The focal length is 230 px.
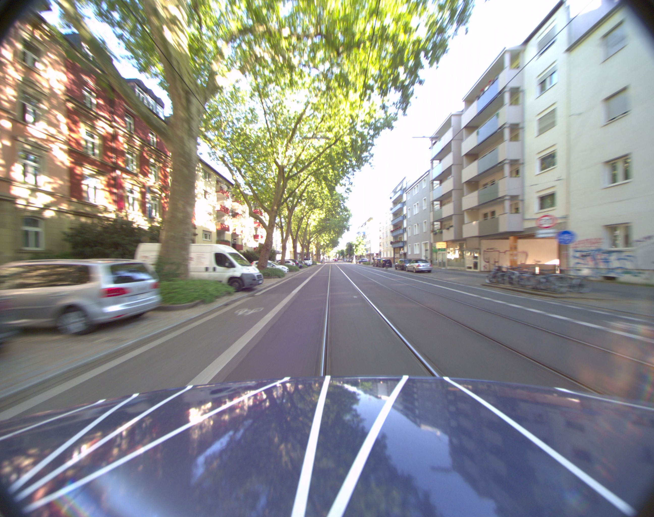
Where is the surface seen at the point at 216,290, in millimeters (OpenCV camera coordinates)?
(-4650, 1206, 9512)

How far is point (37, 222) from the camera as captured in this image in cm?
1387

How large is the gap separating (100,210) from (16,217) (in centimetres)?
338

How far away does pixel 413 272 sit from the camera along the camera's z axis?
25.6m

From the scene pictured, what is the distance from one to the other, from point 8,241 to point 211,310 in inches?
516

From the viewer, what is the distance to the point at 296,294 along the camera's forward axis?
1103cm

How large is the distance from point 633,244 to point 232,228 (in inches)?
1682

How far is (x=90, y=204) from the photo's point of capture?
16460 mm

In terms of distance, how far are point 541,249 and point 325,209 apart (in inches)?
1201

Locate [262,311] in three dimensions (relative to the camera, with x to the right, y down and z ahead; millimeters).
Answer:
(-2215, 1701, 7697)

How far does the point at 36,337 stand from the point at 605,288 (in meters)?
21.3

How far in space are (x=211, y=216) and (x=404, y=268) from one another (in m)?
27.6

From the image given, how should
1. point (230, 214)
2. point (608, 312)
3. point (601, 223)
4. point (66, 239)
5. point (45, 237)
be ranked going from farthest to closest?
point (230, 214), point (66, 239), point (45, 237), point (601, 223), point (608, 312)

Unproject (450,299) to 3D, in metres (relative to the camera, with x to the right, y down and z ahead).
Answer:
(4.76, 1.51, 8.97)

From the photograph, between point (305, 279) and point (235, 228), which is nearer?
point (305, 279)

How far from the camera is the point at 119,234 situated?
49.9 feet

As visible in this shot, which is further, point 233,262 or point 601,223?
point 601,223

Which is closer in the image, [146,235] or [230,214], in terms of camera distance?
[146,235]

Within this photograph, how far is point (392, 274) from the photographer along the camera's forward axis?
23394mm

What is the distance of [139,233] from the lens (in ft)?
53.2

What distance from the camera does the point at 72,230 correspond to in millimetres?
15105

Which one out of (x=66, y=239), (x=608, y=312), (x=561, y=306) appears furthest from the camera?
(x=66, y=239)

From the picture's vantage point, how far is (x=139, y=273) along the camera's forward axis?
610 centimetres
